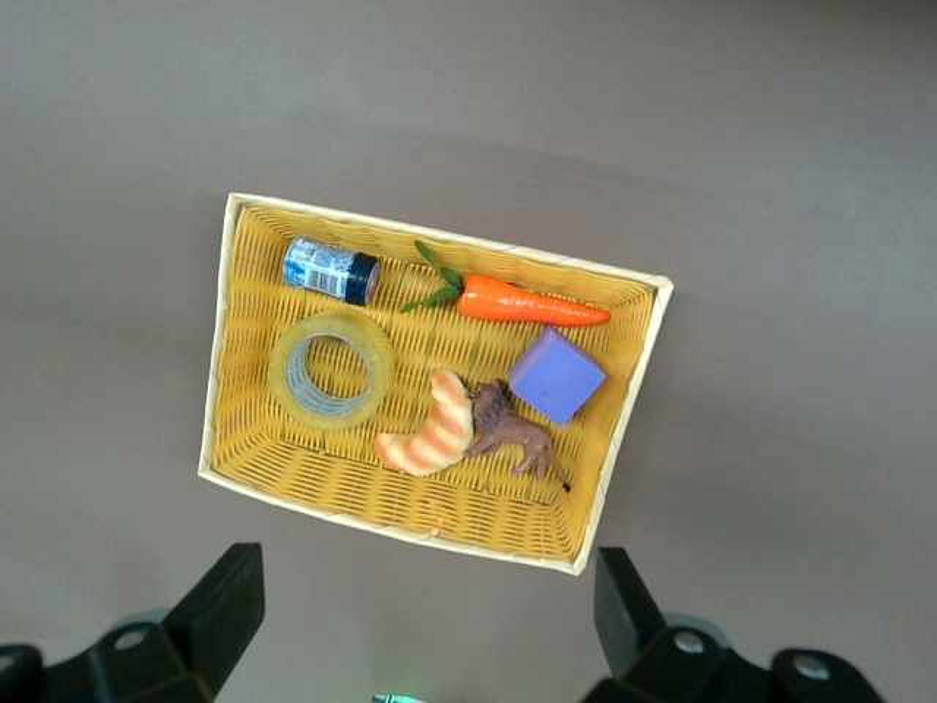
For the tape at (311, 406), the width is 11 centimetres.
The yellow basket at (473, 508) measures 38 centimetres across.
